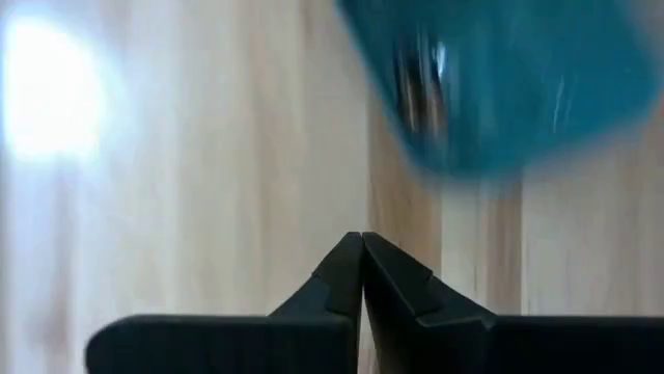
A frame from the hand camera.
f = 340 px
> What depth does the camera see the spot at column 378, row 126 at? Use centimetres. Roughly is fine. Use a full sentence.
Relative to the camera, the spot at column 378, row 126 sits at a depth of 20 cm.
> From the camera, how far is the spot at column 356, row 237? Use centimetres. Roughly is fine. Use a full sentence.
The spot at column 356, row 237 sits 10 cm from the camera.
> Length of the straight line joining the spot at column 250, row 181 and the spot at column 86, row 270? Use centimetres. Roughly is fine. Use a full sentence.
A string stretched from the spot at column 250, row 181 to the spot at column 86, row 270 would measure 15 cm.
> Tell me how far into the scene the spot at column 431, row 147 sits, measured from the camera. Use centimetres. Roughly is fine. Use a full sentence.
The distance between the lens and the spot at column 431, row 147 is 19 cm.
